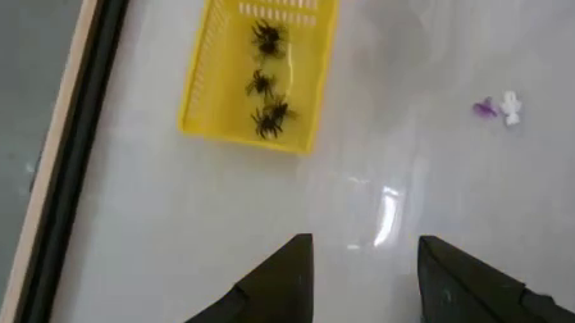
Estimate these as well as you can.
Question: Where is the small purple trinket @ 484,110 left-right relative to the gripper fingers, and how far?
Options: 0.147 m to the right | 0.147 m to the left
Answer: 0.147 m to the right

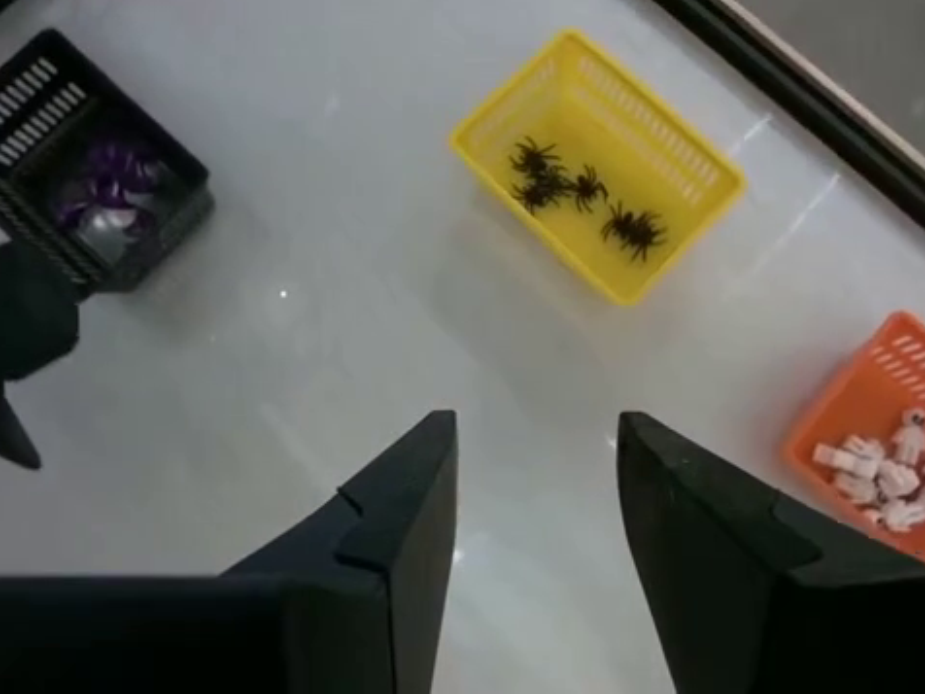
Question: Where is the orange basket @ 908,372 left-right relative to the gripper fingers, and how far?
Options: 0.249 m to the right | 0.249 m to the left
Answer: 0.249 m to the right

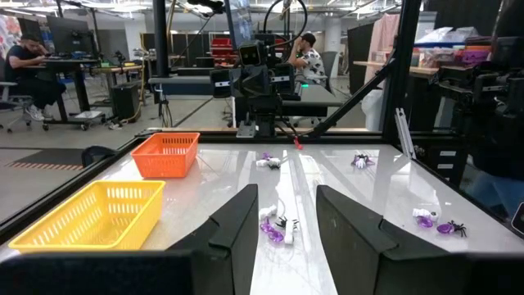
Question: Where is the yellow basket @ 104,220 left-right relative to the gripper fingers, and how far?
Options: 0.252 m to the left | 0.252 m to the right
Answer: 0.252 m to the left

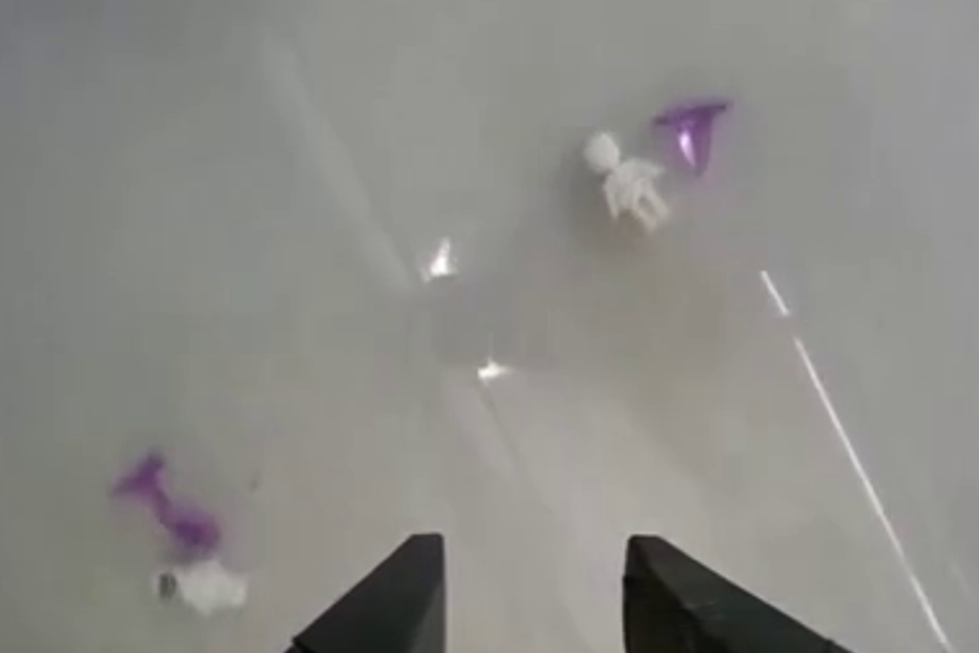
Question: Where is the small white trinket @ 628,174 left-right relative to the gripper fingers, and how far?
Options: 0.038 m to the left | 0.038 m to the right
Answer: 0.038 m to the right

